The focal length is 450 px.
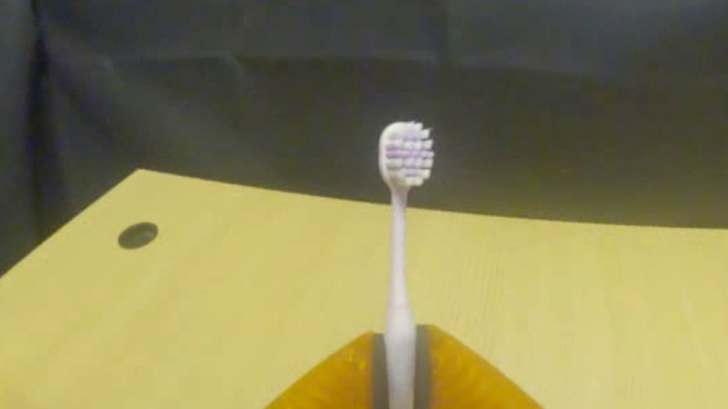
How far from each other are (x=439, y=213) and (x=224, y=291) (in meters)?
0.242

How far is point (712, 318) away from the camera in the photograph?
0.278 metres

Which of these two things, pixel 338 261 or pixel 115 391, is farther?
pixel 338 261

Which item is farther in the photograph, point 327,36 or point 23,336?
point 327,36

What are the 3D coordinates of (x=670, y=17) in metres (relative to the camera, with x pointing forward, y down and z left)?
(0.296, -0.186, -0.268)

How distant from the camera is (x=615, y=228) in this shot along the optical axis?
16.30 inches

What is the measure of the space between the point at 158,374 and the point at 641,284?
406mm

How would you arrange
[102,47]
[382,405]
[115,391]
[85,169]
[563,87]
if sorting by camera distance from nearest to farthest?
[382,405] < [115,391] < [563,87] < [102,47] < [85,169]

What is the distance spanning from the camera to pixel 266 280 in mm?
398

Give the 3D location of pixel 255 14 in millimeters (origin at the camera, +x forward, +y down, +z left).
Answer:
(512, -272, 139)

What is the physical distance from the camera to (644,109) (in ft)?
1.183

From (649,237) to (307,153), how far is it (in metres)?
0.431

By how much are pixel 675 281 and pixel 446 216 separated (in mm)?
249

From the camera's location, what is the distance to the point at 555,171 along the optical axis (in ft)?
1.452

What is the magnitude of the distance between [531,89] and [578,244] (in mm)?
179

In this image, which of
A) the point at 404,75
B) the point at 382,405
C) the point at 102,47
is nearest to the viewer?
the point at 382,405

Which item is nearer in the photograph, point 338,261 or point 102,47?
point 338,261

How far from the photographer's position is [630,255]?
37.2 cm

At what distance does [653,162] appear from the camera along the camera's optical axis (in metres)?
0.389

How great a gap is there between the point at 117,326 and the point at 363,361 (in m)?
0.316

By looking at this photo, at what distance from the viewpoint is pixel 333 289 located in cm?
38.1

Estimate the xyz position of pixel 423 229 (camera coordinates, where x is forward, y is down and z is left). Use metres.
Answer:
(0.455, 0.029, -0.061)

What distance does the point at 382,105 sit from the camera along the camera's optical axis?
0.499 metres
